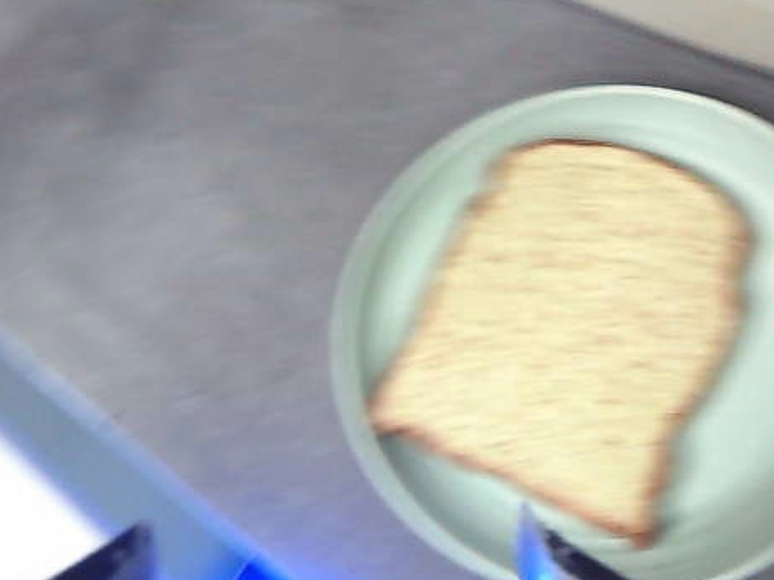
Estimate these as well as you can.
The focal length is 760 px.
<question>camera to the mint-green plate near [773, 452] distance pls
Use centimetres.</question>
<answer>28 centimetres</answer>
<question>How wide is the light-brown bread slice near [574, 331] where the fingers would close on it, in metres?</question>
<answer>0.11 metres</answer>
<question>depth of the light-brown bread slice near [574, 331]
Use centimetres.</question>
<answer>29 centimetres</answer>
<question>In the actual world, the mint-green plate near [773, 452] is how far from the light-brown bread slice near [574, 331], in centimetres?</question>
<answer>8 centimetres</answer>
